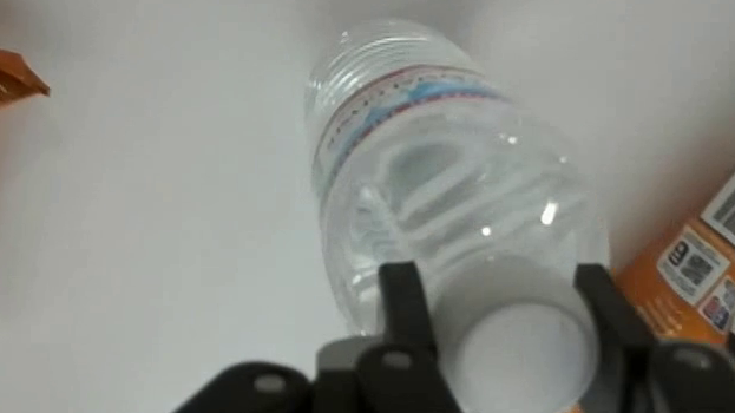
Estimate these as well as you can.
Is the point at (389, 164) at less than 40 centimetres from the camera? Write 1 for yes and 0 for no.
1
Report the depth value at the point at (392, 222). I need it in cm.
17.5
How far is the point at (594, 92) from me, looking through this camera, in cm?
34.7
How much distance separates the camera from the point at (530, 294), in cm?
14.4
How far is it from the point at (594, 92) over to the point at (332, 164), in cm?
17.9
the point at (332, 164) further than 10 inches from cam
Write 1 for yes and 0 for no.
0
